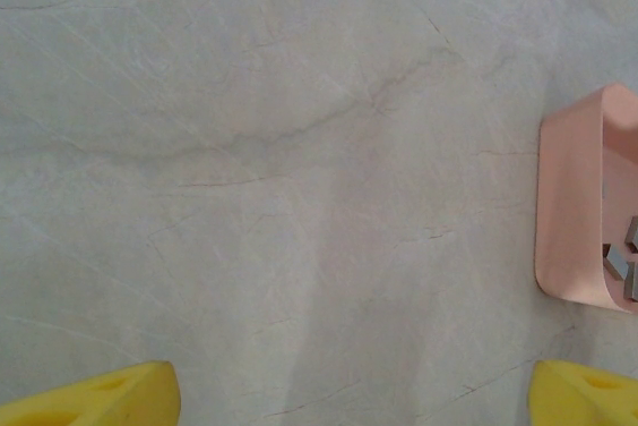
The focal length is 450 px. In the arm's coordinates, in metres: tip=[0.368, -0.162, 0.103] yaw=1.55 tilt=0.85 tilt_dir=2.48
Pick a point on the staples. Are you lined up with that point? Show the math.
Staples: pixel (617, 263)
Going straight down, the gripper lands at: (222, 351)
Gap right in the picture ≈ 0.266 m
Gap up in the picture ≈ 0.043 m
Picture right, in the arm's axes = (cos(yaw), sin(yaw)) = (cos(1.55), sin(1.55)) = (0.021, 1.000)
Picture up, in the arm's axes = (-sin(yaw), cos(yaw)) = (-1.000, 0.021)
Move = gap right × picture right + gap up × picture up = 0.266 × (0.021, 1.000) + 0.043 × (-1.000, 0.021) = (-0.037, 0.267) m
Target = tip + move = (0.368, -0.162) + (-0.037, 0.267) = (0.331, 0.105) m
Distance to move = √((-0.037)² + 0.267²) = 0.270 m
Lined up (within 0.02 m)? 0.270 ≥ 0.02, so no
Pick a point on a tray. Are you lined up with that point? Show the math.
Tray: pixel (566, 204)
Going straight down, the gripper lands at: (222, 351)
Gap right in the picture ≈ 0.184 m
Gap up in the picture ≈ 0.071 m
Picture right, in the arm's axes = (cos(yaw), sin(yaw)) = (cos(1.55), sin(1.55)) = (0.021, 1.000)
Picture up, in the arm's axes = (-sin(yaw), cos(yaw)) = (-1.000, 0.021)
Move = gap right × picture right + gap up × picture up = 0.184 × (0.021, 1.000) + 0.071 × (-1.000, 0.021) = (-0.067, 0.185) m
Target = tip + move = (0.368, -0.162) + (-0.067, 0.185) = (0.301, 0.023) m
Distance to move = √((-0.067)² + 0.185²) = 0.197 m
Lined up (within 0.02 m)? 0.197 ≥ 0.02, so no
